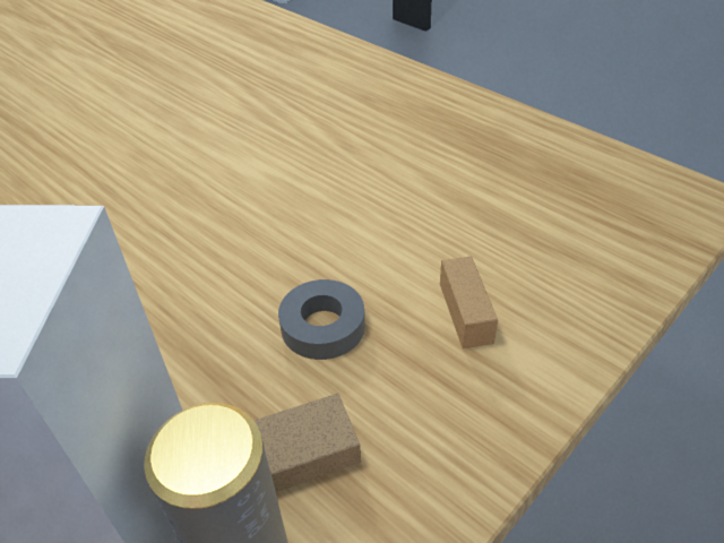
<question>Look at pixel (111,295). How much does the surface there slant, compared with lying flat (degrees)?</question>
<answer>about 90 deg</answer>
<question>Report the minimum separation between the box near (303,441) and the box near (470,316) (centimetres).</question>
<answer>about 10.5 centimeters</answer>
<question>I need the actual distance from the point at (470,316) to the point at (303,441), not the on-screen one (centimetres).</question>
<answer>about 15.3 centimeters</answer>
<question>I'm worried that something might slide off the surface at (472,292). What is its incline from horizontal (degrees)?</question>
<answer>about 0 deg</answer>
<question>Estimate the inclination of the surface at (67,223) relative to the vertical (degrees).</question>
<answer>about 90 deg</answer>
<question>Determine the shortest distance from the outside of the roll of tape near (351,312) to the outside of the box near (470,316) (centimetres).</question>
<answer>about 6.7 centimeters</answer>
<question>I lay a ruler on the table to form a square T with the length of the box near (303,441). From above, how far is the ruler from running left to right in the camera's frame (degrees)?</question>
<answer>about 71 deg</answer>
